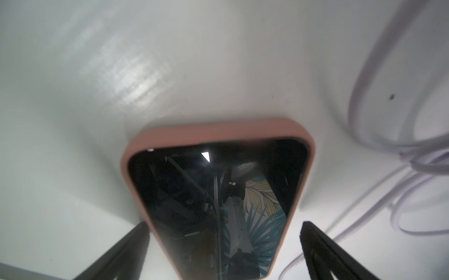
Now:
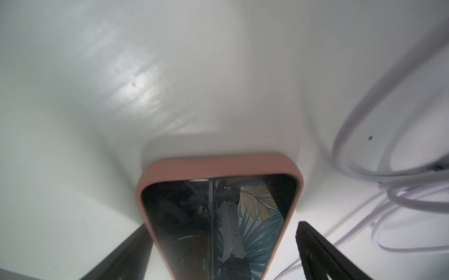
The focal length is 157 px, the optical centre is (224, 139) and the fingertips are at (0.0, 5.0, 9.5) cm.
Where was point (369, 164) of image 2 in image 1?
[389, 133]
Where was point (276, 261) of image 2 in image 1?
[282, 254]
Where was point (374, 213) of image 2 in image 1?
[394, 191]
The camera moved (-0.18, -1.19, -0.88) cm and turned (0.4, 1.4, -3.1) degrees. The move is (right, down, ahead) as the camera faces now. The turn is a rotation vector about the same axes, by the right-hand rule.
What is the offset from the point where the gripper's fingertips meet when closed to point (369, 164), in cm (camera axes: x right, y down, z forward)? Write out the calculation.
In image 1: (389, 133)
Lens distortion: small
With the camera's turn undone = (389, 133) rotated by (-0.4, -1.4, 3.1) degrees = (381, 143)
Shift in y = 143 - 164 = -21 px
Pixels from centre = 143 - 139 = 4 px
Depth = (focal length * move down - pixels from centre * move ahead) / shift = (157 * (-1.19) - 4 * (-0.88)) / (-21) = (-186.83 - (-3.52)) / (-21) = -183.31 / (-21) = 8.7 cm
Right of the camera = (x - centre x) * depth / focal length = (369 - 224) * 8.7 / 157 = 8.0 cm
Down from the camera = (y - centre y) * depth / focal length = (164 - 139) * 8.7 / 157 = 1.4 cm
From the fingertips = (right, down, depth) - fingertips = (8.0, 1.4, 8.7) - (0.0, 5.0, 9.5) = (8.0, -3.6, -0.8) cm
Would the fingertips close on that exact spot? no
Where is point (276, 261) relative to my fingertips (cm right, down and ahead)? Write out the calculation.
In image 1: (282, 254)
Lens distortion: small
With the camera's turn undone = (282, 254) rotated by (-0.4, -1.4, 3.1) degrees = (272, 258)
Shift in x = 272 - 276 = -4 px, too small to triangulate
Estimated depth ≈ 14.4 cm
Right of the camera ≈ 4.8 cm
Down from the camera ≈ 10.5 cm
From the fingertips = (right, down, depth) - fingertips = (4.8, 10.5, 14.4) - (0.0, 5.0, 9.5) = (4.8, 5.5, 4.9) cm
Would the fingertips close on that exact spot? no
